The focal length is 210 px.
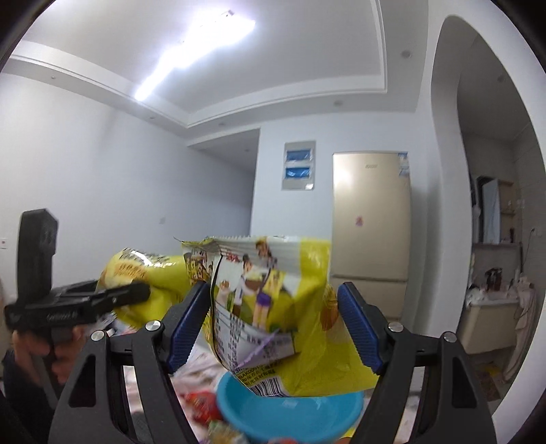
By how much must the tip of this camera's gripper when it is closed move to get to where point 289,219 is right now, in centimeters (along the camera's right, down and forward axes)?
(17.1, -11.8, 190.4)

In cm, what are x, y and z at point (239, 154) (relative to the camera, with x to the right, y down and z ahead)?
(-53.6, -121.2, 326.8)

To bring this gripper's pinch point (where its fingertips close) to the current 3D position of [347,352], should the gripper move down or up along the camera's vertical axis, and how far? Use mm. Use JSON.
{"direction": "down", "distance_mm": 34}

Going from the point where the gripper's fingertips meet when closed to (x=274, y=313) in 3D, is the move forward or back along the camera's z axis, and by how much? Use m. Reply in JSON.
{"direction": "back", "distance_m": 0.041}

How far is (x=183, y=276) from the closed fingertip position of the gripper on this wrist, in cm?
11.4

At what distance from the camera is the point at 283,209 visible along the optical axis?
2.065m

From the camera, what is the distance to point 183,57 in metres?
1.308

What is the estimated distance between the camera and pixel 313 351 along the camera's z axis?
0.318ft

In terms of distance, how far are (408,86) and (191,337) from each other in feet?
6.705

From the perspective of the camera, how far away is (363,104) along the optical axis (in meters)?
1.641

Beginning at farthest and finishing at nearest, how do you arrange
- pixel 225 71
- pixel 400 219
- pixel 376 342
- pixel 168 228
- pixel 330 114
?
pixel 168 228 > pixel 330 114 > pixel 225 71 > pixel 400 219 > pixel 376 342

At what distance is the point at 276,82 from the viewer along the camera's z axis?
176.2cm

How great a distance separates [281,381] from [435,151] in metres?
1.717

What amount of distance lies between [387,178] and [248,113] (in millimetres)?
1650

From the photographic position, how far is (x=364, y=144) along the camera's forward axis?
1743mm

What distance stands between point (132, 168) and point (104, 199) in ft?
1.719

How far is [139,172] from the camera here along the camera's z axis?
85.35 inches

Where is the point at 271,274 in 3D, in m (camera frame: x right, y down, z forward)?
(0.000, 0.022, 0.096)

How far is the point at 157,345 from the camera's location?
6.3 cm

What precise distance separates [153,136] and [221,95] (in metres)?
1.060

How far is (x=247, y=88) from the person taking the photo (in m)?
1.889

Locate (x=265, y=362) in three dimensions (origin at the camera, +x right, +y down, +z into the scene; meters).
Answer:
(-0.004, 0.073, 0.097)

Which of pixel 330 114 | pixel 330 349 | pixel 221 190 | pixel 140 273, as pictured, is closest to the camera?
pixel 330 349

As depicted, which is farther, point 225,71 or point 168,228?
point 168,228

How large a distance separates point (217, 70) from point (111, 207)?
1.849 metres

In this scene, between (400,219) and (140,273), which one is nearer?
(140,273)
